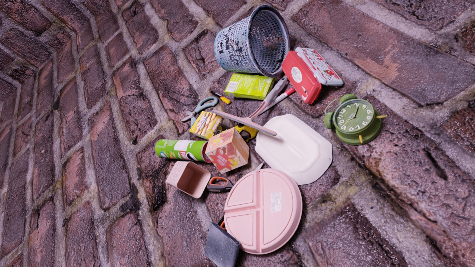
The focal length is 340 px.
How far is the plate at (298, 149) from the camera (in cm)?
96.0
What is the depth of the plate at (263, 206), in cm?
88.7
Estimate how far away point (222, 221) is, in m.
0.973
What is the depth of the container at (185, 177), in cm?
105.9
